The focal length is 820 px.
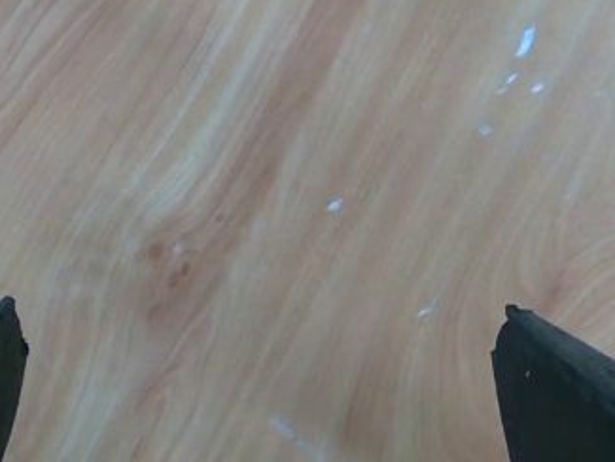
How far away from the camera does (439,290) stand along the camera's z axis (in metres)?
0.235

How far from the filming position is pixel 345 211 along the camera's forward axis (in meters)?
0.242

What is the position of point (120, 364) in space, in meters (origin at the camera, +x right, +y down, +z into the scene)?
(-0.060, 0.042, 0.257)

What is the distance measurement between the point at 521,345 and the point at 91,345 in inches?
6.41

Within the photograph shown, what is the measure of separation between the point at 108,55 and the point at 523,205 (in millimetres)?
136

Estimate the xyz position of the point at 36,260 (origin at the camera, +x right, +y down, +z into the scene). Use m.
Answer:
(-0.089, 0.010, 0.264)

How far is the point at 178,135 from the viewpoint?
253mm

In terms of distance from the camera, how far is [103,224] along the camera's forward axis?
10.19 inches

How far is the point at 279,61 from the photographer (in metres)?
0.247

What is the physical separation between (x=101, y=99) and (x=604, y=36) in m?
0.151

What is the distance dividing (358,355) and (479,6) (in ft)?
0.346

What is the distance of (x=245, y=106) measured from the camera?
249 millimetres

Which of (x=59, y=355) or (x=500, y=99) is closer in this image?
(x=500, y=99)

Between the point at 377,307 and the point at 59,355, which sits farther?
the point at 59,355

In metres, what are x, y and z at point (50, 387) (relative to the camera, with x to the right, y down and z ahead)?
(-0.084, 0.051, 0.262)

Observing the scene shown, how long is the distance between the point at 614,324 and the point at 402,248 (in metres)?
0.060

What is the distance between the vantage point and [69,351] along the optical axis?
0.261 metres

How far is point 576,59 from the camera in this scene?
8.98 inches

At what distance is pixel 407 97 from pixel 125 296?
10.6 centimetres

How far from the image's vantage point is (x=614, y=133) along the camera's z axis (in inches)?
8.88
